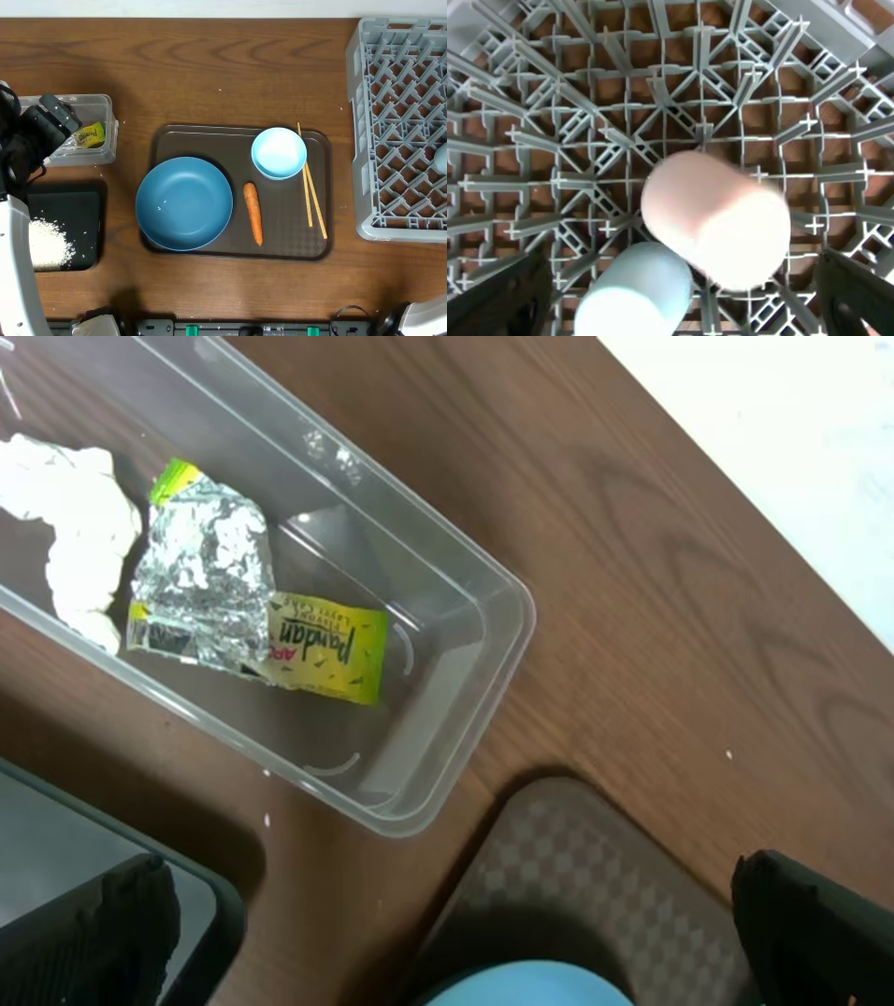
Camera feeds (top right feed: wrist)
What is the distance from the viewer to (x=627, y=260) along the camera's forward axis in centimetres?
22.7

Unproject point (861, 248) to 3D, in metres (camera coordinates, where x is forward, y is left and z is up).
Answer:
(0.285, -0.183, -0.077)

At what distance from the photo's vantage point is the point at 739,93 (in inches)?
10.81

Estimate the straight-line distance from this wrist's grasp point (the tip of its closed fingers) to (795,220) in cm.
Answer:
17.3

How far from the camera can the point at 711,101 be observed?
0.295 metres

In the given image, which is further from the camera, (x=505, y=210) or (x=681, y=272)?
(x=505, y=210)

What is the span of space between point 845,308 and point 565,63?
323 millimetres

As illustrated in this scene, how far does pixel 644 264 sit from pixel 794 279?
0.536 ft

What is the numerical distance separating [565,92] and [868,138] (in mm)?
274

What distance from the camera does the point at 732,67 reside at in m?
0.301

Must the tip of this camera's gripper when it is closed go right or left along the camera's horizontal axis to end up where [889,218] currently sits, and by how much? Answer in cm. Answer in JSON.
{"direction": "right", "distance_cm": 17.3}

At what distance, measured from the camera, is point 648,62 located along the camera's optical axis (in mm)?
315

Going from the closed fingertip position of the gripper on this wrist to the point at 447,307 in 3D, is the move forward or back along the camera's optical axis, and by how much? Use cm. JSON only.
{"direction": "back", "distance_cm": 3.3}

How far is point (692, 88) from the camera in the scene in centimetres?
30.7

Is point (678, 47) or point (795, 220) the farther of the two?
point (678, 47)

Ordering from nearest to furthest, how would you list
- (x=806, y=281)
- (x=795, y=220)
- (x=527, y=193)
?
(x=795, y=220) → (x=806, y=281) → (x=527, y=193)

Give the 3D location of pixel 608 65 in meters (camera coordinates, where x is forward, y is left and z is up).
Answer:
(0.313, 0.064, 0.106)

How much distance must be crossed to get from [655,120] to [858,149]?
0.650 feet

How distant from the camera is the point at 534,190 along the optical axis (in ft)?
1.035

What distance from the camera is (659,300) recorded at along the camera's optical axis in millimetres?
190

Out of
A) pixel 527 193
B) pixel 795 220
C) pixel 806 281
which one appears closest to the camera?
pixel 795 220

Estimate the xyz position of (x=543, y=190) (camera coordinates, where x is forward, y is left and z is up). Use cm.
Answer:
(31.4, 13.1, -2.4)

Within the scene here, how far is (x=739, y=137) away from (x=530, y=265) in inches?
9.23

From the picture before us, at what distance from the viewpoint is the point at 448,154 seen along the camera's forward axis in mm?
318

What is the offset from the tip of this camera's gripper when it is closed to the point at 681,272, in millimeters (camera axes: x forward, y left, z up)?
(147, -8, -49)

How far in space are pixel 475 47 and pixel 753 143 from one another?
30.7 centimetres
